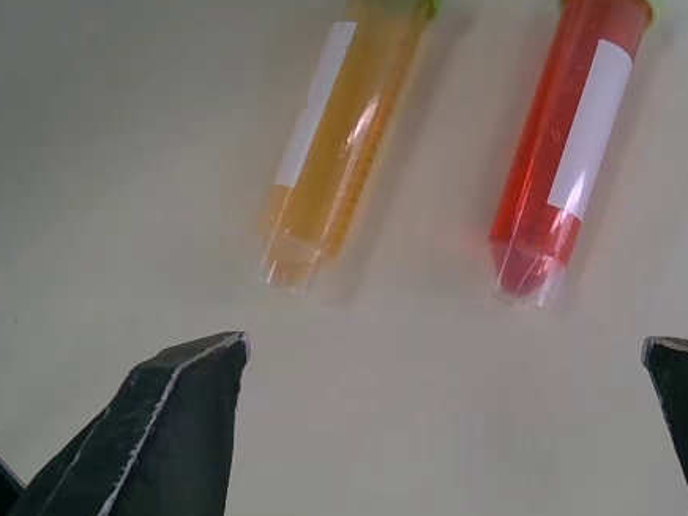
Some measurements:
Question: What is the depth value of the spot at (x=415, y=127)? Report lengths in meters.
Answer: approx. 0.226 meters

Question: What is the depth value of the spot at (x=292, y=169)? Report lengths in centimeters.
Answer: approx. 20.4 centimeters

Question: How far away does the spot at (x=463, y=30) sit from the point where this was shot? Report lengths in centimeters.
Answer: approx. 22.9 centimeters

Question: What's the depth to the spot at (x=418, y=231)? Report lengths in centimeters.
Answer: approx. 22.0 centimeters

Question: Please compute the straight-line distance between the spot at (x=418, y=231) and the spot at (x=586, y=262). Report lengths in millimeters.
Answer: approx. 60 millimeters

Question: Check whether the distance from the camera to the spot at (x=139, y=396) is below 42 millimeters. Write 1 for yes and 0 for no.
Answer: 0

